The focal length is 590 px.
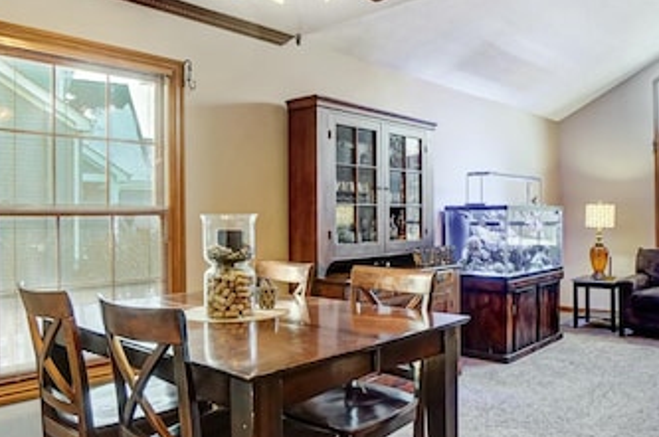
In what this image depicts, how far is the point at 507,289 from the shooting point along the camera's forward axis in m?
4.78

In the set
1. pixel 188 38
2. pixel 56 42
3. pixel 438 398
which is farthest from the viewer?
pixel 188 38

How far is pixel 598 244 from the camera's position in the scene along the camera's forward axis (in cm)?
631

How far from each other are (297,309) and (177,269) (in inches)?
47.6

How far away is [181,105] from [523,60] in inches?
139

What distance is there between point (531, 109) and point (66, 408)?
19.7 feet

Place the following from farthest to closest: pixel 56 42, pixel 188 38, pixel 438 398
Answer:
pixel 188 38, pixel 56 42, pixel 438 398

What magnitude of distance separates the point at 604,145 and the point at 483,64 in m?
2.60

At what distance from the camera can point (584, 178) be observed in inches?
282

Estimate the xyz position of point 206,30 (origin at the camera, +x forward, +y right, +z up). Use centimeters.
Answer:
(359, -71, 111)

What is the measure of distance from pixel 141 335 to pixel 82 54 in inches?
77.0

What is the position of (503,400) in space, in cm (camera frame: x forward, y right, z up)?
(383, 117, -121)

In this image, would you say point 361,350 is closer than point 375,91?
Yes

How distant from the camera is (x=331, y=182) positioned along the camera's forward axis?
12.9 ft

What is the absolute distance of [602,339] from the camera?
18.0 ft

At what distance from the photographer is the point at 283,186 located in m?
4.03

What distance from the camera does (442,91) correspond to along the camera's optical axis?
555 centimetres

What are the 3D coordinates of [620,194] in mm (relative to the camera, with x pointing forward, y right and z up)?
(6876, 3559, 289)

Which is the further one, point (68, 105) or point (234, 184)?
point (234, 184)

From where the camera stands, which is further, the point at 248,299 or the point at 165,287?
the point at 165,287

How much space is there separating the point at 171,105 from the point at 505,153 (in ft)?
13.4

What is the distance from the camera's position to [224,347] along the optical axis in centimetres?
177

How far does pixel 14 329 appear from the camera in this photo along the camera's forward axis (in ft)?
9.58
